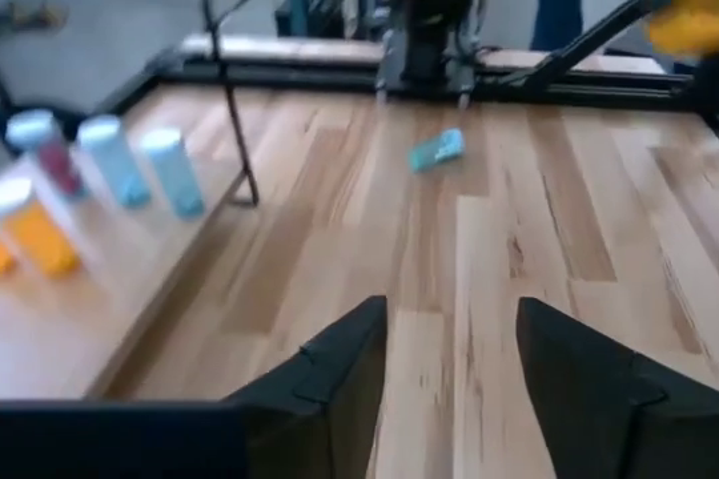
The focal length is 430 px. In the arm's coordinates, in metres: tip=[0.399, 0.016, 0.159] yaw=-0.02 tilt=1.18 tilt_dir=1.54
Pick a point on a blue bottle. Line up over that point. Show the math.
Blue bottle: pixel (103, 140)
Where the gripper would land: below the picture
Offset right in the picture ~ -0.229 m
Offset up in the picture ~ 0.199 m
Picture right, in the arm's axes = (cos(yaw), sin(yaw)) = (cos(-0.02), sin(-0.02)) = (1.000, -0.020)
Picture up, in the arm's axes = (-sin(yaw), cos(yaw)) = (0.020, 1.000)
Move = offset right * picture right + offset up * picture up = -0.229 * (1.000, -0.020) + 0.199 * (0.020, 1.000) = (-0.225, 0.204) m
New position = tip + move = (0.399, 0.016) + (-0.225, 0.204) = (0.174, 0.220) m
Distance to move = sqrt((-0.225)**2 + 0.204**2) = 0.304 m
Lined up to begin with (within 0.02 m)? 0.304 >= 0.02, so no
